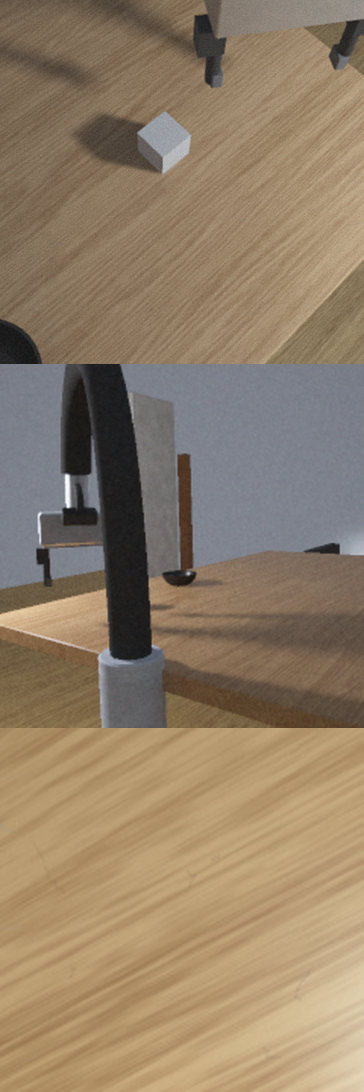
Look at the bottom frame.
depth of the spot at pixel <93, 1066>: 22.4 centimeters
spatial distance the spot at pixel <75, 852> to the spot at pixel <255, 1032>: 6.3 centimeters
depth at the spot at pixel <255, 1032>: 23.0 centimeters
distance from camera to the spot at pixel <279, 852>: 21.3 centimeters
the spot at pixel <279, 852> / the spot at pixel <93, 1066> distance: 6.5 centimeters
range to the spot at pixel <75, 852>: 20.3 centimeters
